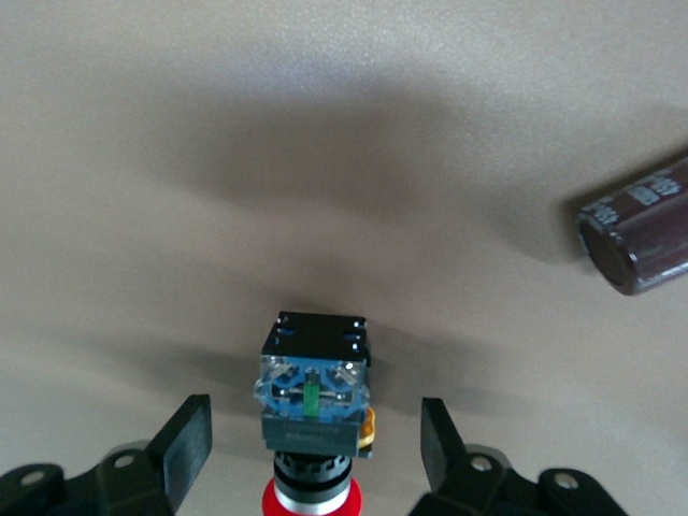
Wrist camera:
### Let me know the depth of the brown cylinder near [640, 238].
11.2 cm.

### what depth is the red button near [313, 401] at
13.3 cm.

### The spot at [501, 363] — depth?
15.6 cm.

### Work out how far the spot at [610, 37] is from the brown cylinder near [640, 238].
5.7 cm.

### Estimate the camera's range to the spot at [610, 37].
11.5 cm.

